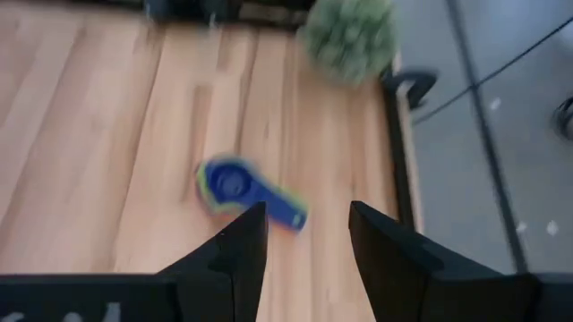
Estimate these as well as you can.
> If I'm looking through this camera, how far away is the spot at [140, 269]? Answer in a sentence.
It's roughly 14 in from the lens.
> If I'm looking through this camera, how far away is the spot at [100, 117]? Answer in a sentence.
It's roughly 17 in from the lens.
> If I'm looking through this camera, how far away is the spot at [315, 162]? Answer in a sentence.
It's roughly 18 in from the lens.
